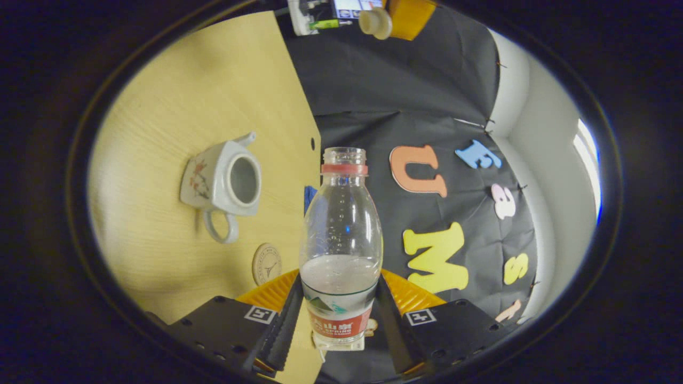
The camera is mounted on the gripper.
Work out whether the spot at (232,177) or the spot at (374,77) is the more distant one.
the spot at (374,77)
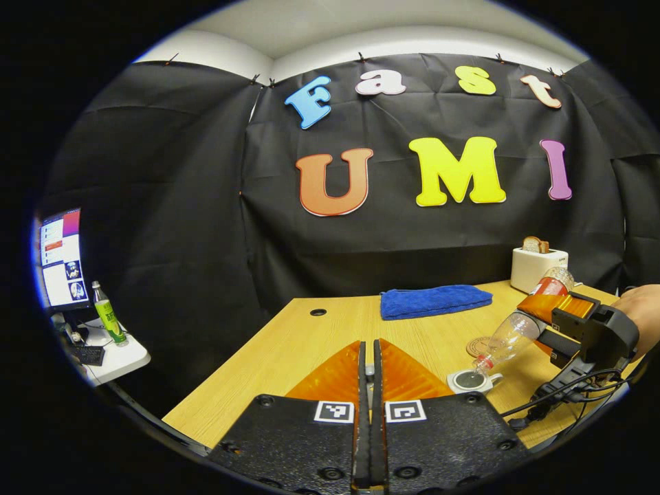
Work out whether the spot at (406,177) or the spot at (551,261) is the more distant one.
the spot at (406,177)
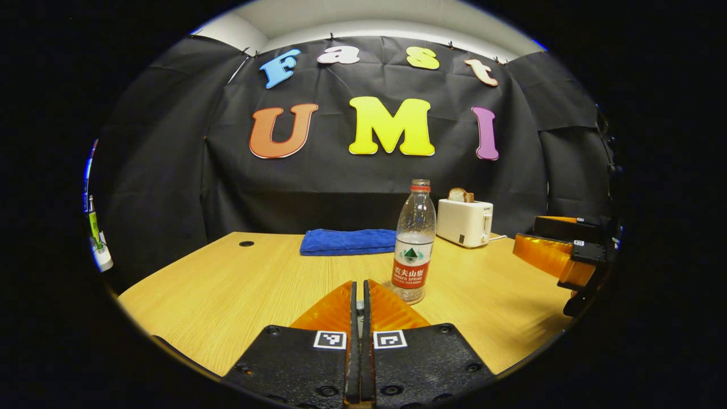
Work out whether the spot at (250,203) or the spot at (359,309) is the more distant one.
the spot at (250,203)
